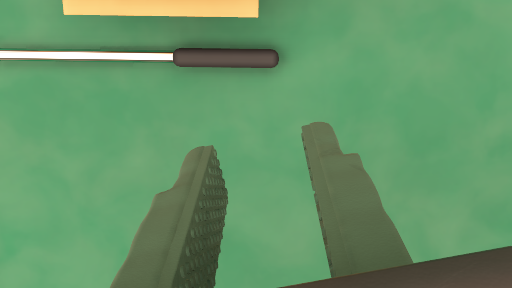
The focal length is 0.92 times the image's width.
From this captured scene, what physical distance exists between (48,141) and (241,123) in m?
0.138

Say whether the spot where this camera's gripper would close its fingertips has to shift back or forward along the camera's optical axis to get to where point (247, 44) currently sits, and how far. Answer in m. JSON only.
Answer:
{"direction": "forward", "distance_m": 0.132}

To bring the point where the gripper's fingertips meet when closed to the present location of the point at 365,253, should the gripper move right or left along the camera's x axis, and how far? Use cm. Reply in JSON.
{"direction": "right", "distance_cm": 1.9}

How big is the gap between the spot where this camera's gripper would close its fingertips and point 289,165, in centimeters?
16.0

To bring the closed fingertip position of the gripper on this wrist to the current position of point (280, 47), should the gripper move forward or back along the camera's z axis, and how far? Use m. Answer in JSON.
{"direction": "forward", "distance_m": 0.133}

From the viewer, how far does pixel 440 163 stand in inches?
13.55

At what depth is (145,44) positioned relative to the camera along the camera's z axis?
1.041 feet

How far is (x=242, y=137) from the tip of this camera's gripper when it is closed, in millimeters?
152

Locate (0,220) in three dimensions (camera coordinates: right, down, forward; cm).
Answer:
(-19.1, 5.7, 35.4)

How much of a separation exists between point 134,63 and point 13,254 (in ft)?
0.584

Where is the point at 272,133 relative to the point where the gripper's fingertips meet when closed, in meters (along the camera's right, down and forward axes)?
(0.009, -0.015, 0.151)

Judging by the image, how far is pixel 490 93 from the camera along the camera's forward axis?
32.9cm

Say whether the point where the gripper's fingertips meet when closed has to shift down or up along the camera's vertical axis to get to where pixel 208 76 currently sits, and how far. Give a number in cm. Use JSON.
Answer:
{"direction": "up", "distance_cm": 5.4}

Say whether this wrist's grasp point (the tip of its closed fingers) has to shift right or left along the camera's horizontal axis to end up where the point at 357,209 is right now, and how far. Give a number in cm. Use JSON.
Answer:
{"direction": "right", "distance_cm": 2.1}

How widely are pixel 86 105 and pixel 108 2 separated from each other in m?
0.107

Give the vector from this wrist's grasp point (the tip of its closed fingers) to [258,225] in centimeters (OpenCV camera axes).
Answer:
(-0.1, 5.4, 17.2)

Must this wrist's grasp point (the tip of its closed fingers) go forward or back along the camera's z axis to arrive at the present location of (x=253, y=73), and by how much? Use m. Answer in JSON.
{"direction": "forward", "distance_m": 0.138}

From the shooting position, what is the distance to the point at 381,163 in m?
0.344

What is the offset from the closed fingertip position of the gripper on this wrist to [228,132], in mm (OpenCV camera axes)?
(-22, -16, 150)

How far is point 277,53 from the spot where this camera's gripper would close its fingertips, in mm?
142
